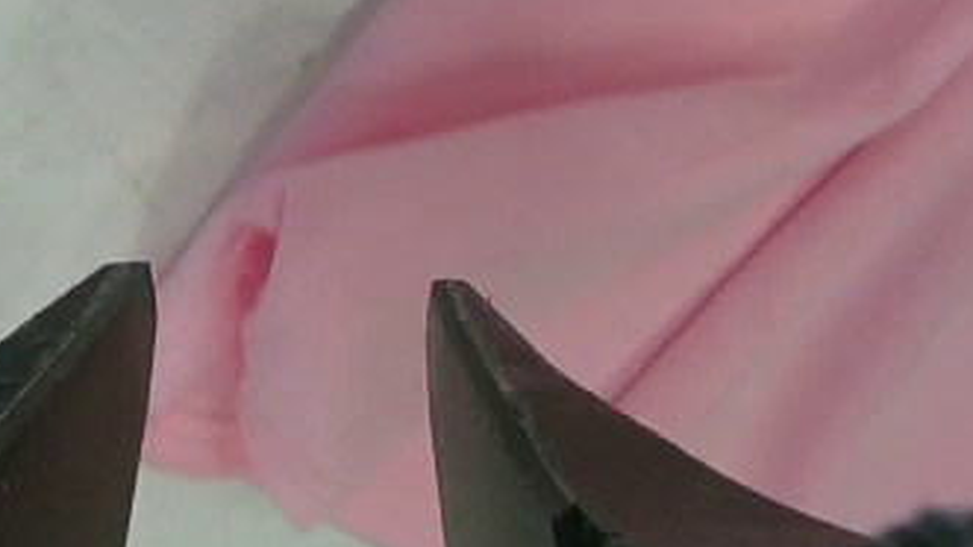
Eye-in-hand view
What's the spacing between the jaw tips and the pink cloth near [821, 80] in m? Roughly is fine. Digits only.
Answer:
0.15
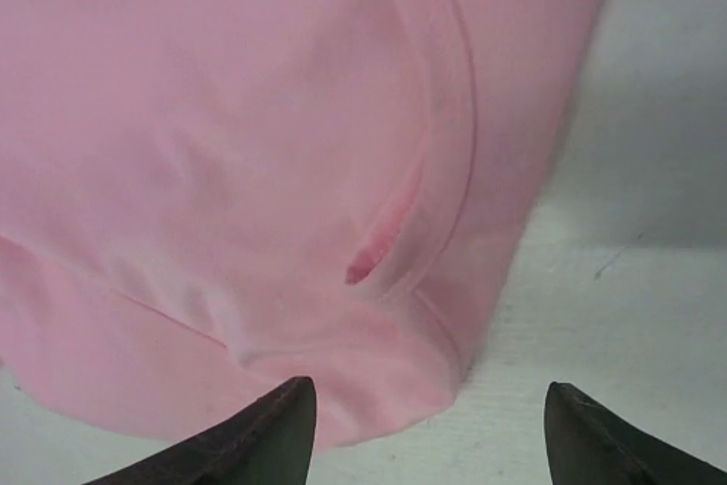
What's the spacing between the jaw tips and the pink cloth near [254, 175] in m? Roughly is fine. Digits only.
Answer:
0.11
